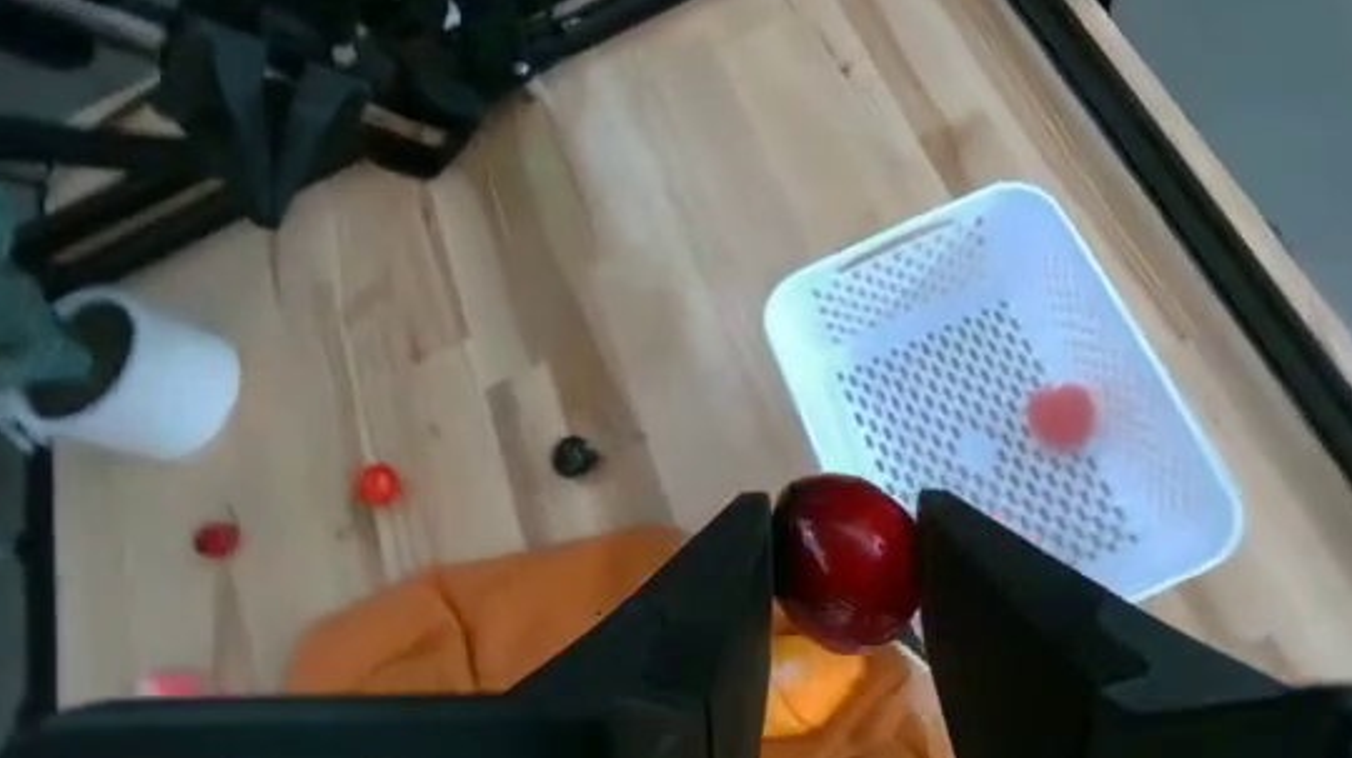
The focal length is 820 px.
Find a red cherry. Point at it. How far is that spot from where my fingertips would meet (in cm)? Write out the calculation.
Where the fingertips would meet: at (857, 525), depth ≈ 10.9 cm
Red cherry: at (847, 586), depth ≈ 9.9 cm
Ahead = object depth - fingertip depth = 9.9 - 10.9 = -1.0 cm
Right of the fingertips ≈ -0.2 cm
Down from the fingertips ≈ 0.6 cm
Straight-line distance = sqrt(ahead^2 + right^2 + down^2) = sqrt((-1.0)^2 + (-0.2)^2 + 0.6^2) = 1.2 cm
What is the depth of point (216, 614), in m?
0.494
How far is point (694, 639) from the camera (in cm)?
6.6
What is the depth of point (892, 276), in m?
0.419
